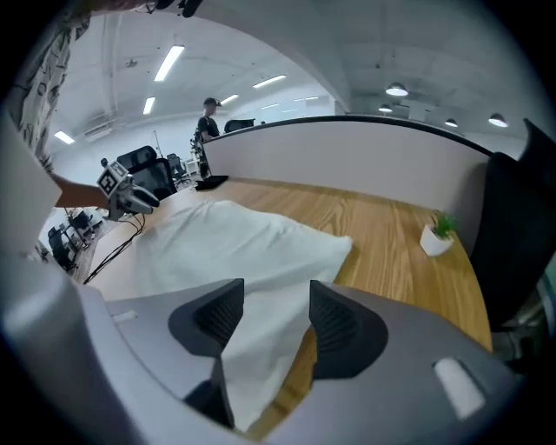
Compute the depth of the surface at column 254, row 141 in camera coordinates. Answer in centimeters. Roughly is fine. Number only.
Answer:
53
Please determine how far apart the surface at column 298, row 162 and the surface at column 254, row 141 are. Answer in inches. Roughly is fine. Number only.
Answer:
9
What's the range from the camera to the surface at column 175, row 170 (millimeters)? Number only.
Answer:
3585
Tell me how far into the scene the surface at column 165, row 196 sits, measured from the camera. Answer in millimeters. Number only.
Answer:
913
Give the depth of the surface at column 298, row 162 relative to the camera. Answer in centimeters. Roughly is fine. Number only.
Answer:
48
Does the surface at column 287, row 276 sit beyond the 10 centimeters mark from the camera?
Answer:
yes
